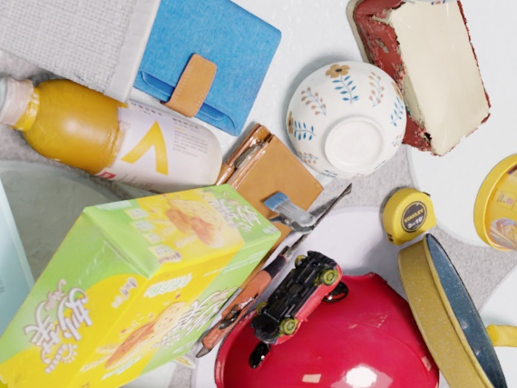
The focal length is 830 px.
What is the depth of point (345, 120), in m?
0.741
